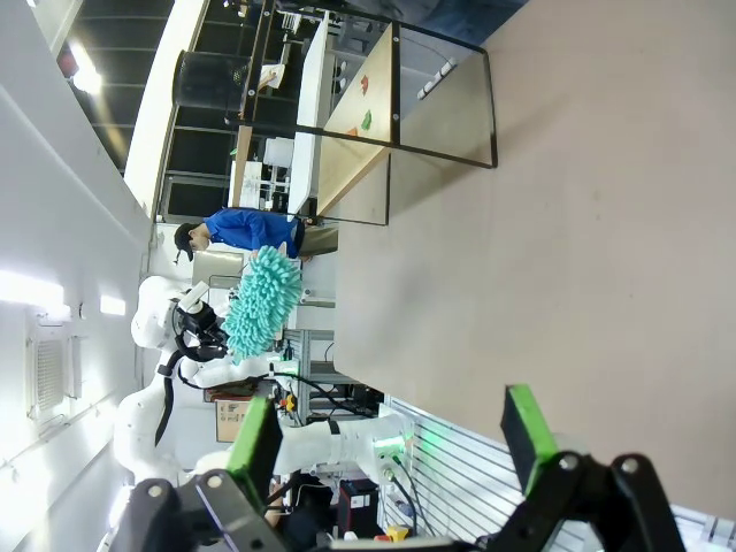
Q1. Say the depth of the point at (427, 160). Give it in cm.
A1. 73.6 centimetres

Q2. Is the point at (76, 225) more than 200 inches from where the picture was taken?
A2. No

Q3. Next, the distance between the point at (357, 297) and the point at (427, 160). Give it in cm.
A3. 45.1 centimetres

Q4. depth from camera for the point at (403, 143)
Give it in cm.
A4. 84.5 centimetres

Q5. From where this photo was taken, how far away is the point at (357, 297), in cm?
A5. 107.6 centimetres

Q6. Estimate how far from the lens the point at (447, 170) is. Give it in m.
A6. 0.664 metres

